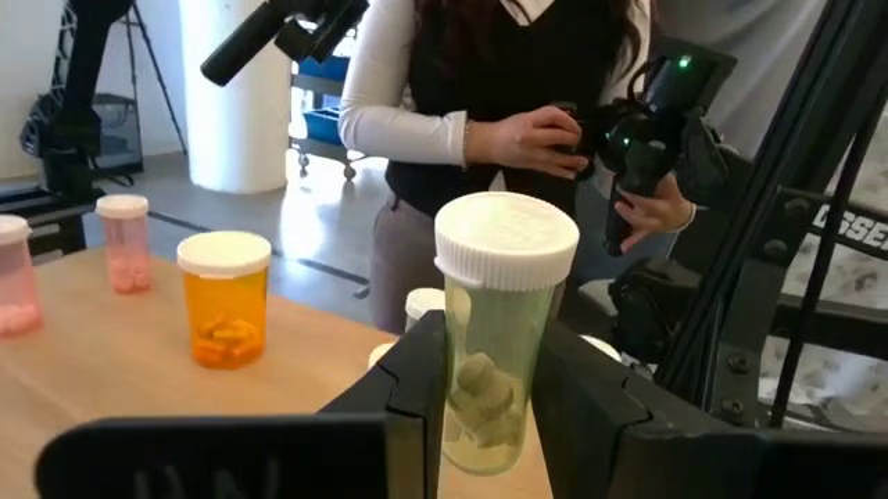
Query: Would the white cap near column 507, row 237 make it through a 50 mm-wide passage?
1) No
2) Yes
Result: 2
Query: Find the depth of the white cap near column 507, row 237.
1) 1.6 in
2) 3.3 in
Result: 2
